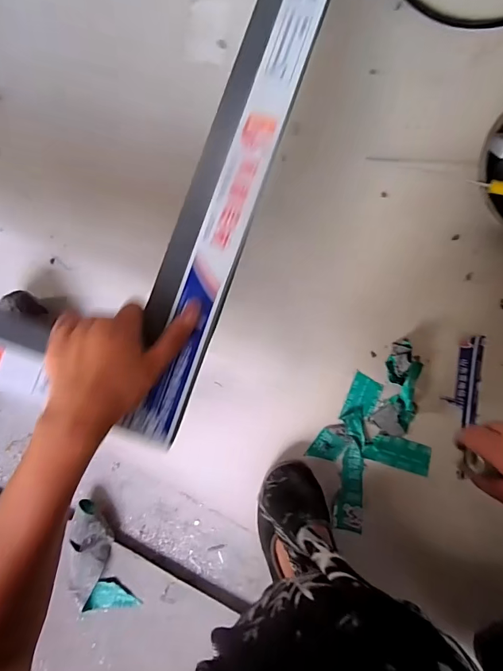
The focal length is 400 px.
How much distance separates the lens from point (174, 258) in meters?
0.365

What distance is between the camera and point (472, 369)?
534 millimetres

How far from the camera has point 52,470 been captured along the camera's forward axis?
0.297 metres

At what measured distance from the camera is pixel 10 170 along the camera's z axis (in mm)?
546

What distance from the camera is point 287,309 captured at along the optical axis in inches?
21.34

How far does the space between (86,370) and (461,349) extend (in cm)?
47.1

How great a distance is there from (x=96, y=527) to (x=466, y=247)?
0.626 meters

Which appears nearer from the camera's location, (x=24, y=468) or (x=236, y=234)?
(x=24, y=468)

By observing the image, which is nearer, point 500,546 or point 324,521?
point 324,521

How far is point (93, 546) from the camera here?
1.787 ft

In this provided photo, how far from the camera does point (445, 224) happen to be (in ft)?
1.714

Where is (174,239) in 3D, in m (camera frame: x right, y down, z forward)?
(-0.071, -0.088, 0.365)

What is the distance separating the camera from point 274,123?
1.223 ft

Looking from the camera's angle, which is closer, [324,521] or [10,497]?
[10,497]

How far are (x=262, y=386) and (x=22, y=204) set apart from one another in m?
0.414

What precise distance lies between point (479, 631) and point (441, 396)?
1.103 ft

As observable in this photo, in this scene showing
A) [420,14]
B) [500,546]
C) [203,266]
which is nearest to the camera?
[203,266]

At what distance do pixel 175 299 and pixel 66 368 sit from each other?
0.109 metres

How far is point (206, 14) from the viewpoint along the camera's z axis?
0.521 metres

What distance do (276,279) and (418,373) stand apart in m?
0.230

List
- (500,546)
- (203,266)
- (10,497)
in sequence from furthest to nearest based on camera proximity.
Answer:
(500,546), (203,266), (10,497)

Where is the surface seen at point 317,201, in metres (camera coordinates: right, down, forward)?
(0.088, -0.177, 0.525)

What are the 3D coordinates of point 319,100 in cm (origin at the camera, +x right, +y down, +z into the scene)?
(8.9, -30.5, 51.6)
